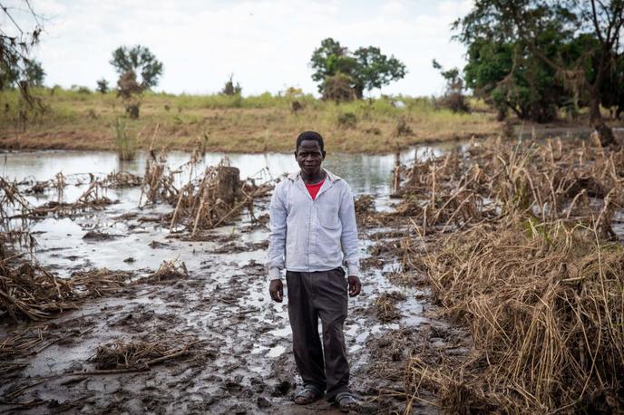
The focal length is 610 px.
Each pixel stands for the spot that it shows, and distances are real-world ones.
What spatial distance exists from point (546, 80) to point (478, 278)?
26.8 metres

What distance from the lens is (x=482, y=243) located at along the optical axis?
600cm

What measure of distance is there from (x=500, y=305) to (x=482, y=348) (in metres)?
0.30

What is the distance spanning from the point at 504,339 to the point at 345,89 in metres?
32.0

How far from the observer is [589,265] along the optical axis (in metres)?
3.64

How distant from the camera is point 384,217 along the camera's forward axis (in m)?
9.01

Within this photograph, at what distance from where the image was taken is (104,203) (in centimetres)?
1081

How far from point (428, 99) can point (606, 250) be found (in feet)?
110

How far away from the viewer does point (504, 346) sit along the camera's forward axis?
379 centimetres

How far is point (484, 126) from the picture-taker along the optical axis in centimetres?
2897

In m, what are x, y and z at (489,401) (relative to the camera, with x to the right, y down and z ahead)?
(0.90, 0.99, 3.09)

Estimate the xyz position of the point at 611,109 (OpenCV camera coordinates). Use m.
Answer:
(16.72, -5.49, 33.94)

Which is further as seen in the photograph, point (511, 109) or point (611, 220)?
point (511, 109)

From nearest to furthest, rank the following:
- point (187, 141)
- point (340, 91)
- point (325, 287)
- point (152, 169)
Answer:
point (325, 287) → point (152, 169) → point (187, 141) → point (340, 91)

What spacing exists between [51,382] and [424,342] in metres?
2.41

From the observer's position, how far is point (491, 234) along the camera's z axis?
19.4ft

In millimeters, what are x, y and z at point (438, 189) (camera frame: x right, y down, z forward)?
(1938, -271, 9320)

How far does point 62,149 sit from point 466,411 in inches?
870

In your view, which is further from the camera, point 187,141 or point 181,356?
point 187,141

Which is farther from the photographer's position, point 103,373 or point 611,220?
point 611,220

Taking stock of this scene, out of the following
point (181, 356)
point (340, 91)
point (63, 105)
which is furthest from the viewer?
point (340, 91)

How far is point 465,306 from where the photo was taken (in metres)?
4.61

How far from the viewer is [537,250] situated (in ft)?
16.9
